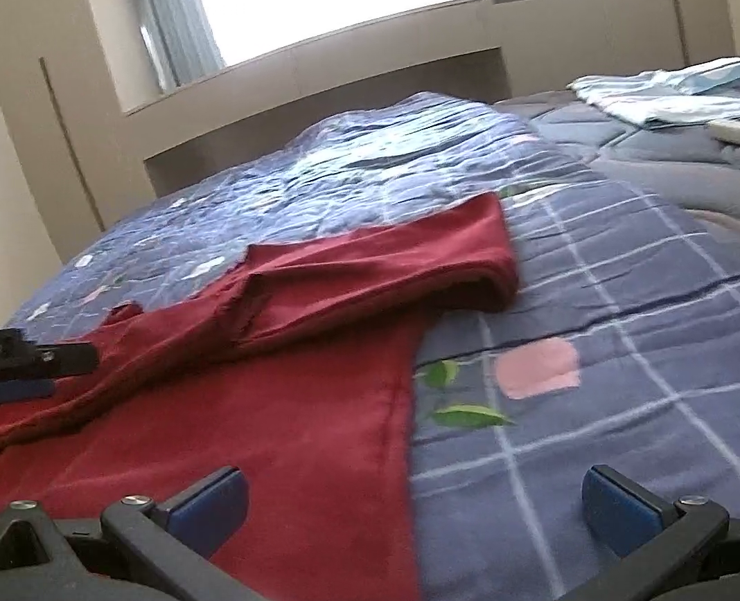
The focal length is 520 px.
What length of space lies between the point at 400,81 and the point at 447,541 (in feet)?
6.130

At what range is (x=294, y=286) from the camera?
1.138 ft

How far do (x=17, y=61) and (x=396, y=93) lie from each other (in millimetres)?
1569

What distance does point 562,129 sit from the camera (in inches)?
32.08

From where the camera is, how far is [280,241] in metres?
0.530

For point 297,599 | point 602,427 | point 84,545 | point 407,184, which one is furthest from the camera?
point 407,184

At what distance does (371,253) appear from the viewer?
37.0 cm

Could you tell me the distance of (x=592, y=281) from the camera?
10.92 inches

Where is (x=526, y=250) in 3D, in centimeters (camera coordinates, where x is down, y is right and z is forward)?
(-3.4, 10.4, 33.6)

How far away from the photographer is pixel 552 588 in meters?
0.121

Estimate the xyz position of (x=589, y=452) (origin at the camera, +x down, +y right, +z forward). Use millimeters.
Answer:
(53, 77, 166)

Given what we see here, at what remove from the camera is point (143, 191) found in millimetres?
1856

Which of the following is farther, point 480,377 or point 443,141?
point 443,141

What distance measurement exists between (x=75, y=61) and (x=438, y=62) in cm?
138.9

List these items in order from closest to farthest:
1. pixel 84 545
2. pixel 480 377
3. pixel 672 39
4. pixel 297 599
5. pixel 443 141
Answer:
pixel 84 545, pixel 297 599, pixel 480 377, pixel 443 141, pixel 672 39

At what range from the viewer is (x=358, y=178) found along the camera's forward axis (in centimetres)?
68.0

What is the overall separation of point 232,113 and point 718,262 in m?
1.785

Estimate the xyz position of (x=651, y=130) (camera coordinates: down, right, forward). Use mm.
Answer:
(-270, 421, 681)

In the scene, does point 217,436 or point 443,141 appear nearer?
point 217,436

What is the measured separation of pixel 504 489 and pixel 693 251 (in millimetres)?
200

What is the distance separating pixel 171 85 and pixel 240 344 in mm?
2219

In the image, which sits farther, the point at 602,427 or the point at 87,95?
the point at 87,95

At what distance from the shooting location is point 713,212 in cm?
39.2
